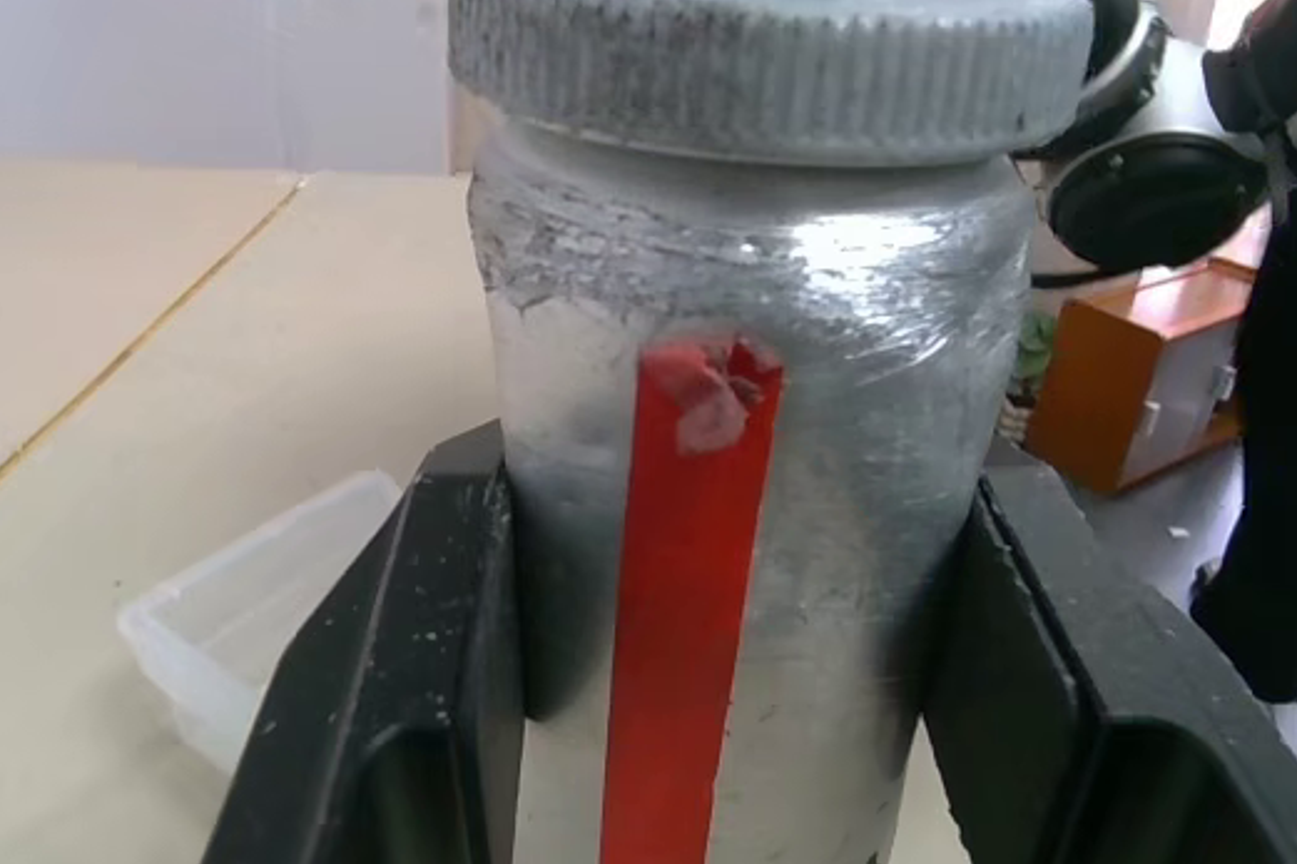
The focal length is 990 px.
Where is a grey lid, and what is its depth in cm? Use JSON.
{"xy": [765, 36], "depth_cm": 5.7}
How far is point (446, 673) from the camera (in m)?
0.06
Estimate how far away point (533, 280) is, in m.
0.07
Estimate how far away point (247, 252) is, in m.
0.53
